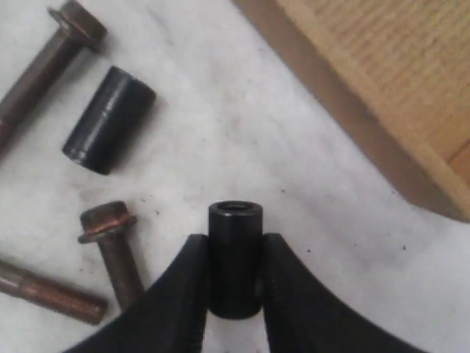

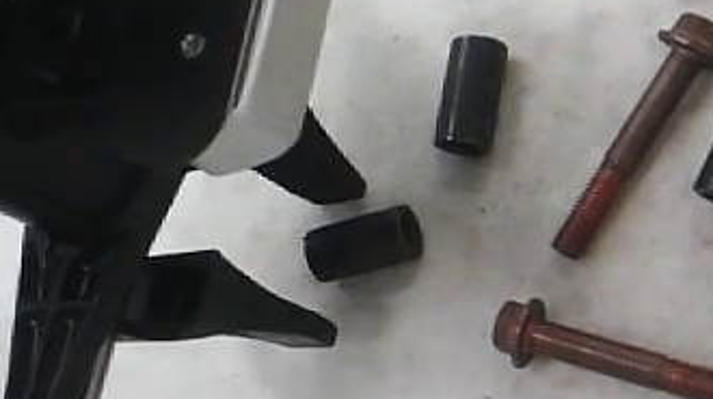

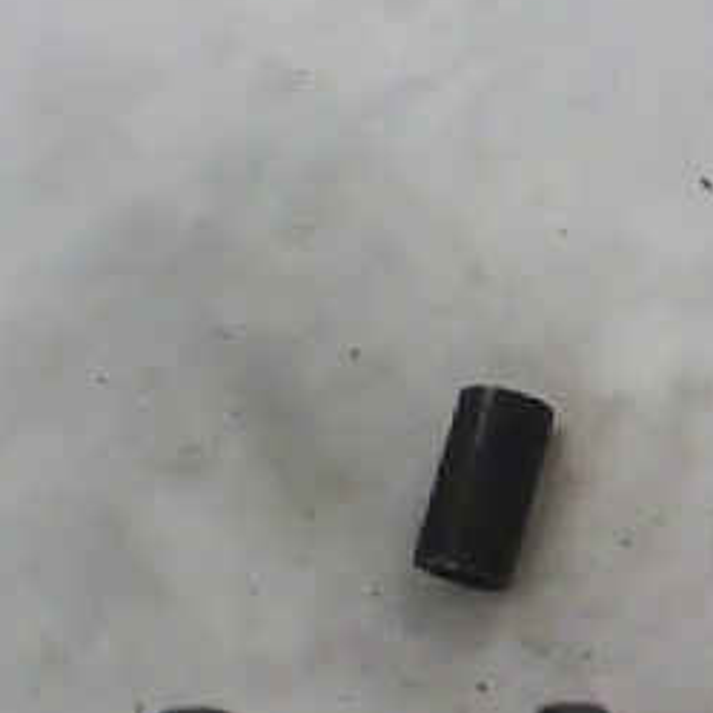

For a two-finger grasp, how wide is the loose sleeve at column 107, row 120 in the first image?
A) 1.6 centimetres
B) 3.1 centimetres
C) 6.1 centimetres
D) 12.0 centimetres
A) 1.6 centimetres
